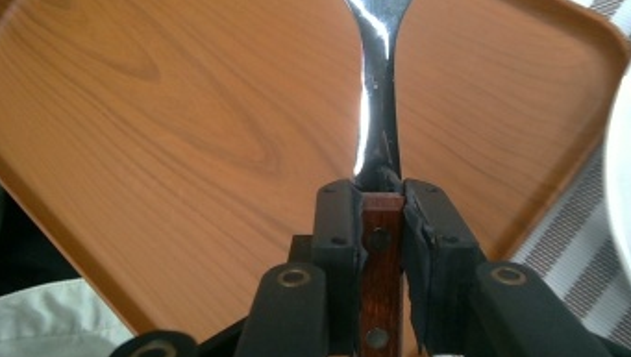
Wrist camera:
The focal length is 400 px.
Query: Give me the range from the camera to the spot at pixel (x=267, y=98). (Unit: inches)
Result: I'd say 9.3 in.
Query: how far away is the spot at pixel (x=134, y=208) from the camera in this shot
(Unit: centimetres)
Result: The depth is 25.3 cm.
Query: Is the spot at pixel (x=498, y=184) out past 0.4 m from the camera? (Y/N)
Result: N
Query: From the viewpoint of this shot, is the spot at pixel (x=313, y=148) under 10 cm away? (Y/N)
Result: N
